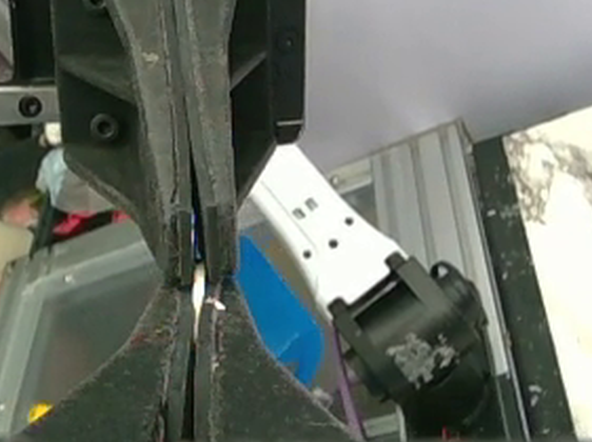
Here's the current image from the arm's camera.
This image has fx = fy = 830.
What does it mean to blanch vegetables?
Boil briefly, then cool in ice water.
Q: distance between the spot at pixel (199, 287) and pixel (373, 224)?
64.8 cm
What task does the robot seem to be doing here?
Unclear; perhaps gripping something small and thin.
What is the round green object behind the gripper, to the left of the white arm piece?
It's blue, not green.
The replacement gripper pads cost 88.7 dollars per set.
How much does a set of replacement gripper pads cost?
88.7 dollars
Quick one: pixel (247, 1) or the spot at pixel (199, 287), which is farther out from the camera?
pixel (247, 1)
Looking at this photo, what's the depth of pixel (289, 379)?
9.7 cm
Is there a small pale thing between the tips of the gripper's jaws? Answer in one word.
Yes
